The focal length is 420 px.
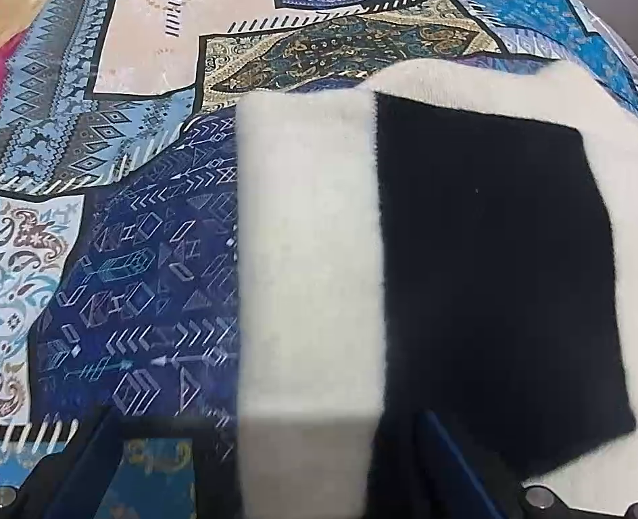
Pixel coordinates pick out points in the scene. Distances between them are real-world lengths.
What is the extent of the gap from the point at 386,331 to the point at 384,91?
0.100 metres

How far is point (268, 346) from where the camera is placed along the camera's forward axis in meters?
0.116

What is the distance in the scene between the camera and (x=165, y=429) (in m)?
0.118

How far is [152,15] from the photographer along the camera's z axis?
343 mm

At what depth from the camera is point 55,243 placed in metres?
0.190

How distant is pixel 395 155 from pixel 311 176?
0.032 meters

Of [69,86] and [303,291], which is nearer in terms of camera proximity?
[303,291]

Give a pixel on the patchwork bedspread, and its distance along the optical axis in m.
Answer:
(148,283), 0.148 m

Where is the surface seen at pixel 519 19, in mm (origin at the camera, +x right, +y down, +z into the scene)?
(187, -220, 301)

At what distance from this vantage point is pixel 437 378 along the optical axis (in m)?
0.118

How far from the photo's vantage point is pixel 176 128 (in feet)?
0.690

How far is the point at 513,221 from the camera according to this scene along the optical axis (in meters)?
0.145

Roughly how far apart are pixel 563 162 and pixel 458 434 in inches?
5.00

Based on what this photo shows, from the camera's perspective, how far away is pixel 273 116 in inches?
5.81

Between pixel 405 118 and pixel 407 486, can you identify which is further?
pixel 405 118

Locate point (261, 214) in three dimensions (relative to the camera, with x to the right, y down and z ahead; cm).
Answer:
(-1.8, -1.4, 13.1)

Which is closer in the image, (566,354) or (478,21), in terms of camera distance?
(566,354)

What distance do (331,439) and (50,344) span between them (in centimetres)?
12.1
